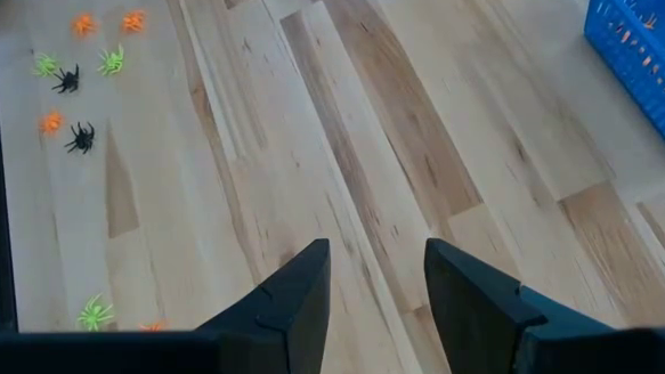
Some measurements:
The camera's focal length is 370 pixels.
- What depth does the camera see pixel (x=468, y=270) at? No need to be exact. Tell me briefly.
- I'd say 8 cm.
- Range to pixel (x=119, y=146)? No need to be exact. Tell me briefly.
- It's about 36 cm away.
- By what amount is pixel (x=275, y=139) deeper than pixel (x=608, y=312)? No need to be exact. Tell me briefly.
- 9 cm behind.
- how far is it pixel (x=159, y=297) to pixel (x=488, y=110)
No need to be exact. Tell me briefly.
- Approximately 30 cm.
